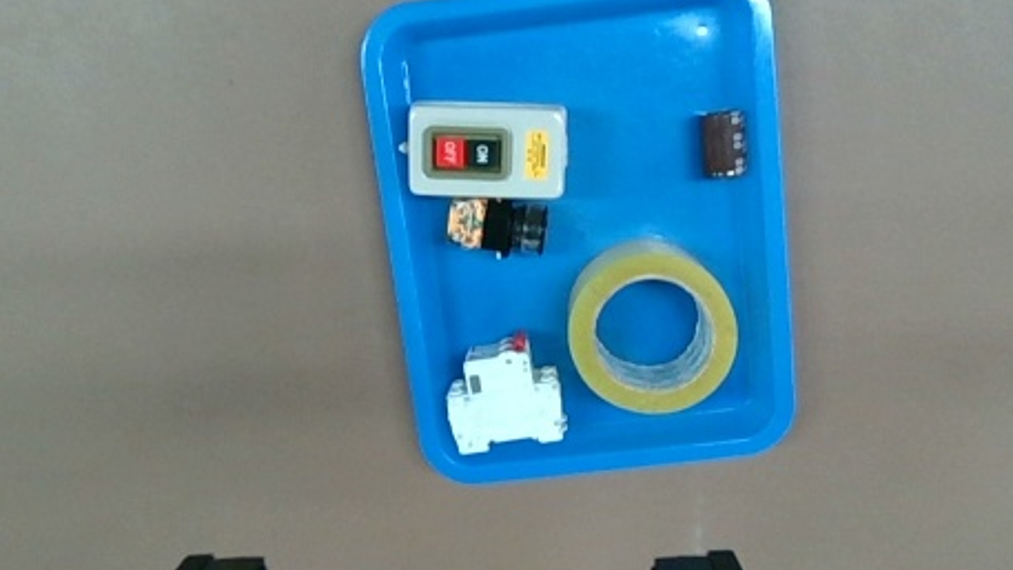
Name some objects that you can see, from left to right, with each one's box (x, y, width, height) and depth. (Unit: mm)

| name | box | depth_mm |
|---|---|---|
| white circuit breaker | [446, 333, 121, 122] | 589 |
| yellow tape roll | [567, 240, 171, 175] | 577 |

